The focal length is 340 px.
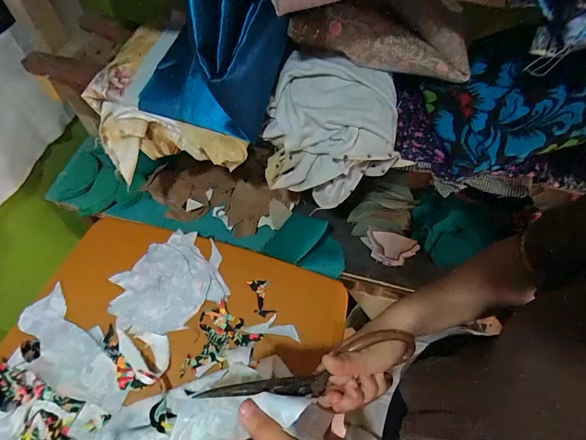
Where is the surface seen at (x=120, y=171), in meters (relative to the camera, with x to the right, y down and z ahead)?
(-0.279, -0.078, 0.550)

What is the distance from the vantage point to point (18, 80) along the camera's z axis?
66.5 cm

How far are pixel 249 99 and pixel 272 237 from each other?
1.040 ft

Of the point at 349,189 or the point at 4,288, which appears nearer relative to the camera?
the point at 349,189

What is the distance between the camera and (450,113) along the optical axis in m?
0.477

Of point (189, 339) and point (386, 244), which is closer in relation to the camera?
point (189, 339)

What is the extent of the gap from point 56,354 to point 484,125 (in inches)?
26.21

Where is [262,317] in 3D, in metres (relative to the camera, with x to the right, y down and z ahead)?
(-0.049, 0.154, 0.535)

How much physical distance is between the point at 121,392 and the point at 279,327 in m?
0.233

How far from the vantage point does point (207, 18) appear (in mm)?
416

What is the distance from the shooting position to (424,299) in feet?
1.114

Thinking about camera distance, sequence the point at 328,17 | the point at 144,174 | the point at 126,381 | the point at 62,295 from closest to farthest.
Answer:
the point at 328,17 < the point at 126,381 < the point at 62,295 < the point at 144,174

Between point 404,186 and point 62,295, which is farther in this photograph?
point 404,186

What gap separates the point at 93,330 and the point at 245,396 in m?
0.342

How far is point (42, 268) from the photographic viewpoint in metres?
0.832

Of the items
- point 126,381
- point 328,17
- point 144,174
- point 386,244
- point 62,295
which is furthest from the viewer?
point 144,174

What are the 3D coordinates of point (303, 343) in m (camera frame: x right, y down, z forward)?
(0.016, 0.186, 0.512)

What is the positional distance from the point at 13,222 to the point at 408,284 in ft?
2.832

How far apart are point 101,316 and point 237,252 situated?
0.227 m

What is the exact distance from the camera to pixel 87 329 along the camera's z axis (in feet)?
1.672

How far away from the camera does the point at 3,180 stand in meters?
0.677

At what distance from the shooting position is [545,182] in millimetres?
497

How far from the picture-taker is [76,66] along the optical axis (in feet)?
1.867
